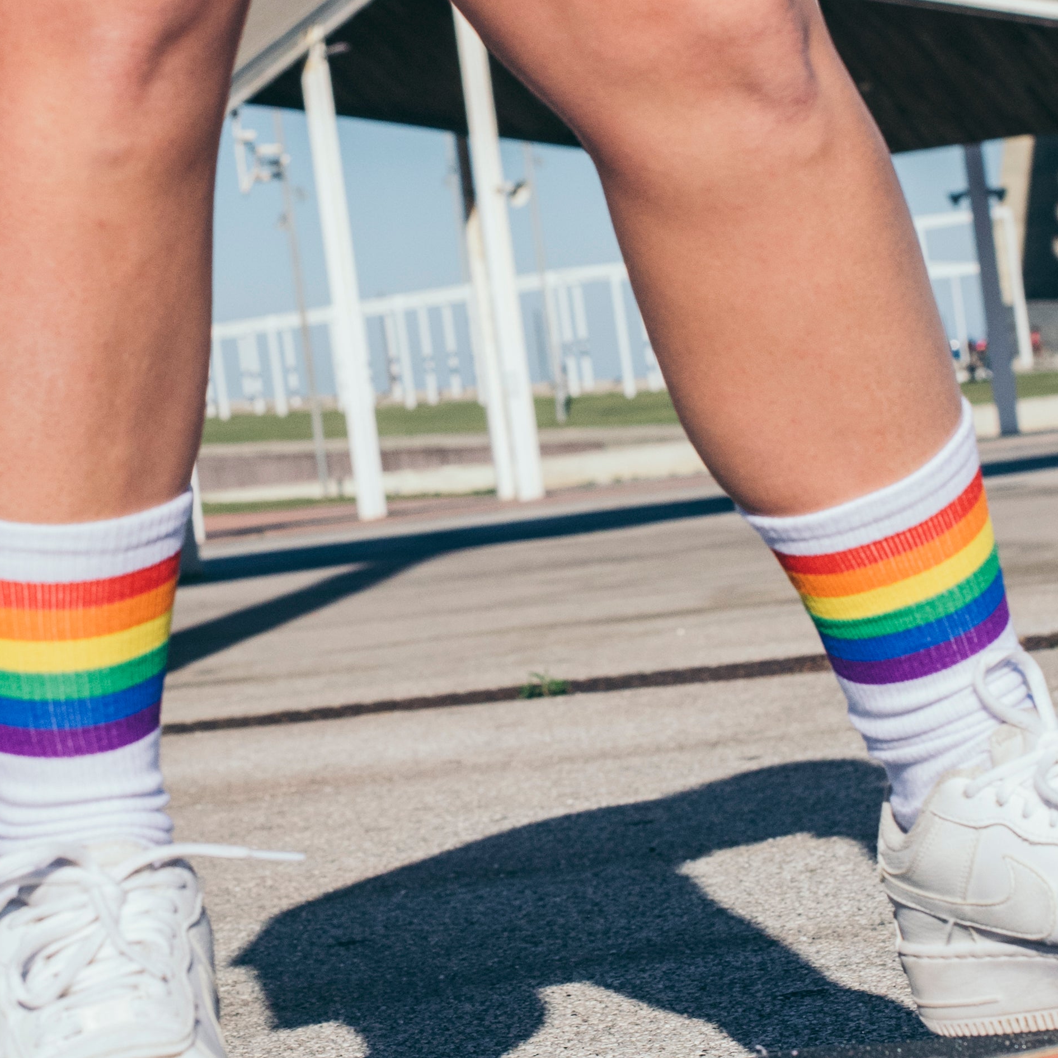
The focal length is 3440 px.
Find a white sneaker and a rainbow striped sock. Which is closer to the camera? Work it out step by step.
White sneaker: at (99, 1048), depth ~ 138.3 cm
Rainbow striped sock: at (908, 611), depth ~ 155.5 cm
Comparison: 138.3 < 155.5
Answer: white sneaker
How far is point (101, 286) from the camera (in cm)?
146.0
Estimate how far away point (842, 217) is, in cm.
153.8
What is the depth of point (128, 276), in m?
1.47
